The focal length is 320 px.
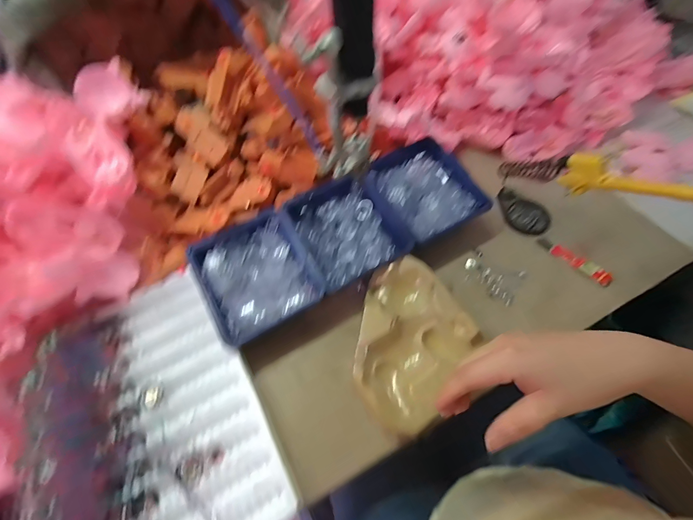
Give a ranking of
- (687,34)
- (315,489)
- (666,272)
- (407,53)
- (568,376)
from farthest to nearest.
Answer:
1. (687,34)
2. (407,53)
3. (666,272)
4. (315,489)
5. (568,376)

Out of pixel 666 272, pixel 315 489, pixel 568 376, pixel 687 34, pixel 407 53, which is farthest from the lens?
pixel 687 34

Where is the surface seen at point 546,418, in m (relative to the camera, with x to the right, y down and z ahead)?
(0.139, 0.111, 0.225)

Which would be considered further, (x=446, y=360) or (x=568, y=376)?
(x=446, y=360)

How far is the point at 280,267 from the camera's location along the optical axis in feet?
1.528

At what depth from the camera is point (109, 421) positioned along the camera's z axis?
1.223 feet

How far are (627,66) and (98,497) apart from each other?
1.012 m

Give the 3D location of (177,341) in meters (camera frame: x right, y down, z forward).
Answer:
(-0.234, 0.114, 0.448)

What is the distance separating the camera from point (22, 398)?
0.373 m

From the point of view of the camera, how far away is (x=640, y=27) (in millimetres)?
621

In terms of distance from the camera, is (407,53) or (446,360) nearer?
(446,360)

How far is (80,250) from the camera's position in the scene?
1.449 ft

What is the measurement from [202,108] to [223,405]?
446mm

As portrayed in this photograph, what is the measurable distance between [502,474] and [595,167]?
0.386 m

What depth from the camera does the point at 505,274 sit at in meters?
0.476

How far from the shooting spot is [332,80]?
27.2 centimetres

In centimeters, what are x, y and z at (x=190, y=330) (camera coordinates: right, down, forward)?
(-22.1, 10.0, 45.7)

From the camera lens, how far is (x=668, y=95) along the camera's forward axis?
2.113 ft

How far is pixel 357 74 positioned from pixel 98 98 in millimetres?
364

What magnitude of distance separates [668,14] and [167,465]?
1.396m

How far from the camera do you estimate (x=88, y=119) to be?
0.425 m

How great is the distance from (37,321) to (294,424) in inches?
15.27
